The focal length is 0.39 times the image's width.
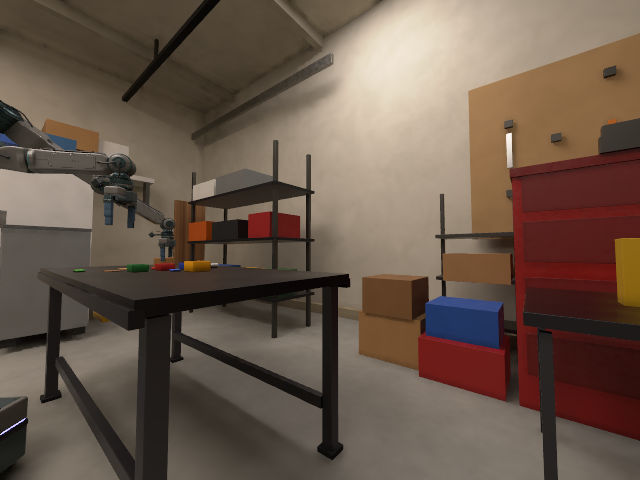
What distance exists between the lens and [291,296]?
8.836ft

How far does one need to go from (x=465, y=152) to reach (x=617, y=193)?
1.55 metres

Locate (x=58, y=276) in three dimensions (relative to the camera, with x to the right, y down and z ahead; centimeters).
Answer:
(-111.0, 15.5, 112.0)

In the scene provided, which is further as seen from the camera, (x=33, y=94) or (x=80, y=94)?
(x=80, y=94)

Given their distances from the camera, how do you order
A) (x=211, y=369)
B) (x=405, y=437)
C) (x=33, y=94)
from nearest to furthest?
(x=405, y=437)
(x=211, y=369)
(x=33, y=94)

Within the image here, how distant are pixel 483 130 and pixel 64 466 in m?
3.40

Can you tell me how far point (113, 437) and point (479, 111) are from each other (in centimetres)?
321.6

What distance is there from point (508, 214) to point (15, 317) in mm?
4236

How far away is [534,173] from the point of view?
1.41 m

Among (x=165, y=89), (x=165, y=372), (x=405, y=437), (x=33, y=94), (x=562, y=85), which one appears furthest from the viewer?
(x=165, y=89)

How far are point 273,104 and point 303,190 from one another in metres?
2.48

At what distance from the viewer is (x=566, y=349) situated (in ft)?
4.33

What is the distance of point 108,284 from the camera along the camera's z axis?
0.78 m

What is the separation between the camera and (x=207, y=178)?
19.063ft

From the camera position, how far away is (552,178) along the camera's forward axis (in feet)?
4.51

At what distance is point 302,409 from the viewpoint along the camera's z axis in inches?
55.12

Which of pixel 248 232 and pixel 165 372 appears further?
pixel 248 232

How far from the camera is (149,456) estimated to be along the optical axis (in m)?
0.57

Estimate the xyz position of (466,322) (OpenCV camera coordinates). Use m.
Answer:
(0.925, 0.521, 1.666)

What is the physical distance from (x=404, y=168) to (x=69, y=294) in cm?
297.3

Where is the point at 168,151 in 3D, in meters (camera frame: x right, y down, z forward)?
(-3.079, -1.799, 5.365)

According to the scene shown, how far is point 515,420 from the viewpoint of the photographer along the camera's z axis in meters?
1.31

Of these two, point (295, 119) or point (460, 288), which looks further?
point (295, 119)
